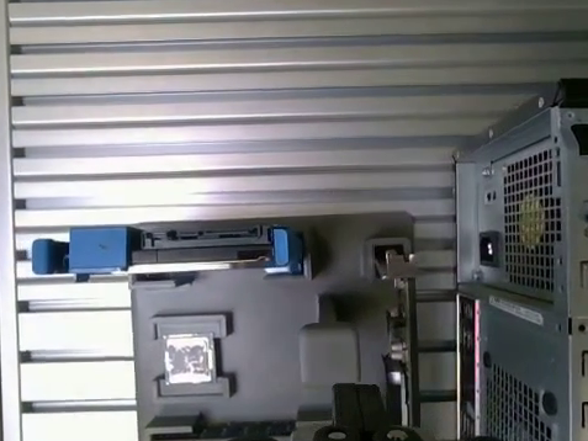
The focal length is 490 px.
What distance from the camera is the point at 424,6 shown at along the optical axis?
37.7 cm

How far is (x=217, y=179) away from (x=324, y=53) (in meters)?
0.127

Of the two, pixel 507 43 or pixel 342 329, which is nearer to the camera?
pixel 342 329

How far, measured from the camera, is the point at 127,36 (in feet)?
1.276

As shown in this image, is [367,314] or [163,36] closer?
[367,314]

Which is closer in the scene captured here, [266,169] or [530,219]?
[530,219]

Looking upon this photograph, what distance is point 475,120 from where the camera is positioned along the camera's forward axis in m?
0.371

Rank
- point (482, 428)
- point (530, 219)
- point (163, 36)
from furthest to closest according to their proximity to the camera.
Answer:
point (163, 36)
point (482, 428)
point (530, 219)

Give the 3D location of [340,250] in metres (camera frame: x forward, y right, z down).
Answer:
(0.366, 0.036, 0.023)

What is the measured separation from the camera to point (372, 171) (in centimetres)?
37.4

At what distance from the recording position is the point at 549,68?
1.211 ft

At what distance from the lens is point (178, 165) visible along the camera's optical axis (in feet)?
1.256

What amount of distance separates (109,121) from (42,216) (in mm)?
90

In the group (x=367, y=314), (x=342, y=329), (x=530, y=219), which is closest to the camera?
(x=342, y=329)

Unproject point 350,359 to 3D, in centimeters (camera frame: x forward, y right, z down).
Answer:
(22.7, 2.7, 6.6)

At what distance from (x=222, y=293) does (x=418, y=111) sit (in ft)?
0.669

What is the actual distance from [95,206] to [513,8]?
357mm

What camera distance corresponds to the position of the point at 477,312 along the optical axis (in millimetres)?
309

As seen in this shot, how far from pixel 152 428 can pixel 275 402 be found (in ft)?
0.295

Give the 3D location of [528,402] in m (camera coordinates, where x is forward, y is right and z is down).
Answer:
(0.233, 0.118, 0.092)

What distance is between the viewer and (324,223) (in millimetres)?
368

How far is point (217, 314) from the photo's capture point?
0.361m

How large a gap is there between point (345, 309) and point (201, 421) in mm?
137
